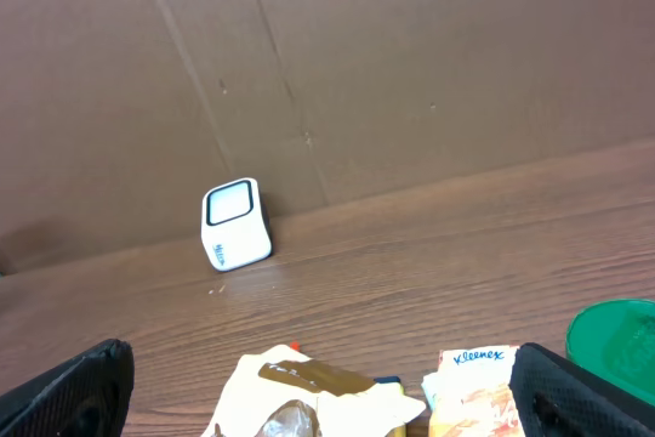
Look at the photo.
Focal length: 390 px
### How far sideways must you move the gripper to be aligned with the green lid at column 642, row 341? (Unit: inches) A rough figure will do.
6 right

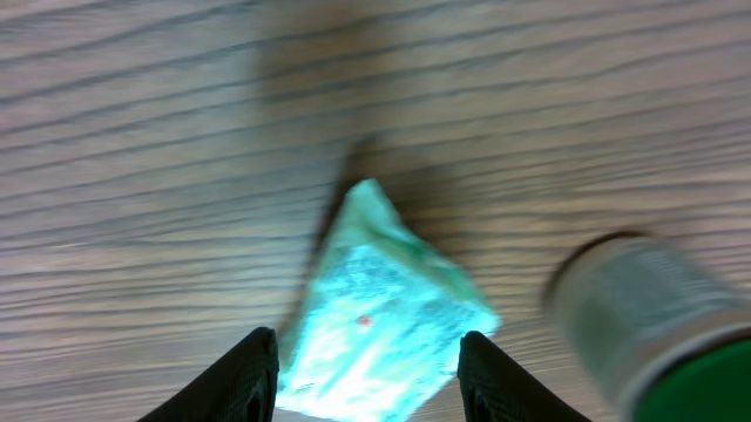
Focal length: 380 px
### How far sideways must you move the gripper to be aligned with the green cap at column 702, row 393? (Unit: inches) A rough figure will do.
4 right

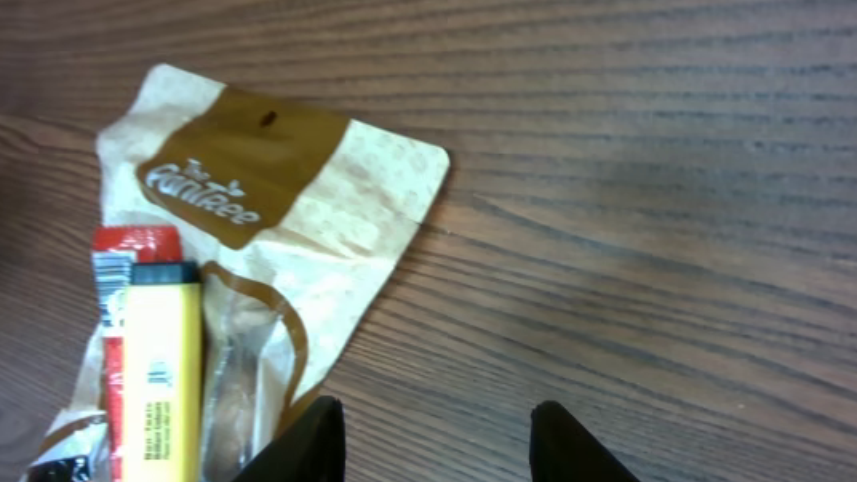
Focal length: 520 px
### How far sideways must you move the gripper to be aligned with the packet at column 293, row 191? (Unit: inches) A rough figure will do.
2 left

